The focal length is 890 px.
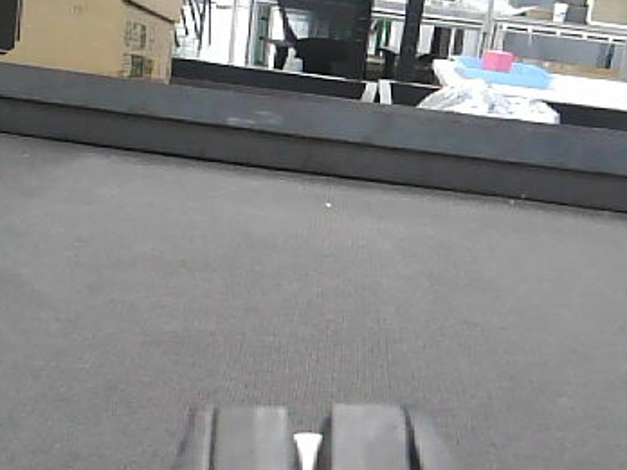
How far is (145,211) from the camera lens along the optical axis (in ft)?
2.51

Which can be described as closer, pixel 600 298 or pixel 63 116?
pixel 600 298

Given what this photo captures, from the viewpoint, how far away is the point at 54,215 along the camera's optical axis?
724mm

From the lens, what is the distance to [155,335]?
561mm

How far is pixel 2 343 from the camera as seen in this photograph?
0.51m

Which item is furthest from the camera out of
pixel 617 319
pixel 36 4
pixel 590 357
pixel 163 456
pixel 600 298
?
pixel 36 4

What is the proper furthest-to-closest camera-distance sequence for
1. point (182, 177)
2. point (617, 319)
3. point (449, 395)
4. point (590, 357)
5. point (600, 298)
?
point (182, 177)
point (600, 298)
point (617, 319)
point (590, 357)
point (449, 395)

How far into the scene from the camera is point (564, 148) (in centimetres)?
91.7

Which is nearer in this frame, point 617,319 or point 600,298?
point 617,319

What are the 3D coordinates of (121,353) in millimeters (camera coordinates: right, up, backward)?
(-112, -70, -523)

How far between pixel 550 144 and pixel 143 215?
426 millimetres

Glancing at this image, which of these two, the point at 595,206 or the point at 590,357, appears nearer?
the point at 590,357

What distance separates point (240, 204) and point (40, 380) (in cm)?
34.9

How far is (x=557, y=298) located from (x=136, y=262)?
0.32 meters

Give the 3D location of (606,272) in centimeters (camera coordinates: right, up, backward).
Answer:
(26.9, -3.5, -82.5)

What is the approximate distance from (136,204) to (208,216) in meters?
0.06

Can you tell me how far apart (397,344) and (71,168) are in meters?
0.42

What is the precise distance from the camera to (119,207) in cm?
75.4

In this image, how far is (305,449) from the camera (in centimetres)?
10.5

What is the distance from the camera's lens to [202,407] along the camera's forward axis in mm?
501

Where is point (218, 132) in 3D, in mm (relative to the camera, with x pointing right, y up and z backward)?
(-102, 111, -961)

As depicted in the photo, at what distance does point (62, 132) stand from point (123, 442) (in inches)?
24.04

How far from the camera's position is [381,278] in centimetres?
69.5
